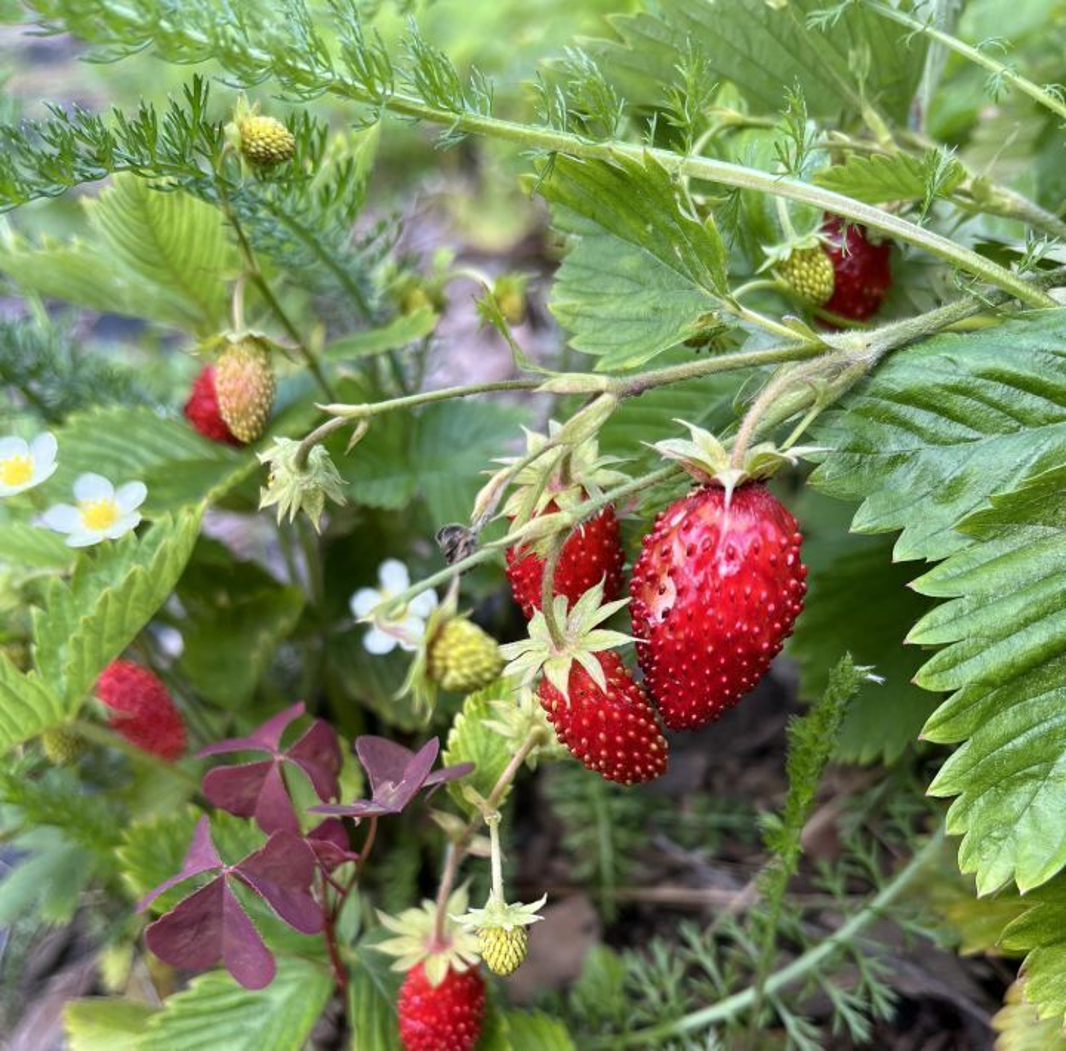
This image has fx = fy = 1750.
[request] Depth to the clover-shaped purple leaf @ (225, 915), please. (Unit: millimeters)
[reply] Roughly 166 millimeters from the viewpoint.
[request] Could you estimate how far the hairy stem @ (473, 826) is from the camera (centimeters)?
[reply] Roughly 17.2 centimeters from the viewpoint.
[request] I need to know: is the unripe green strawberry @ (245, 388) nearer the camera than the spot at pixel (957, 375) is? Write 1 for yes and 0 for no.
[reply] 0
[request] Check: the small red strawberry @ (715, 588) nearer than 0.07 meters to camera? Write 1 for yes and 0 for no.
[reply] 0
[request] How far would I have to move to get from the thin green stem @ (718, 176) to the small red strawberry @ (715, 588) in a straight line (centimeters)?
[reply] The distance is about 4.0 centimeters.
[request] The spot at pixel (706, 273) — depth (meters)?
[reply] Close to 0.166 meters.
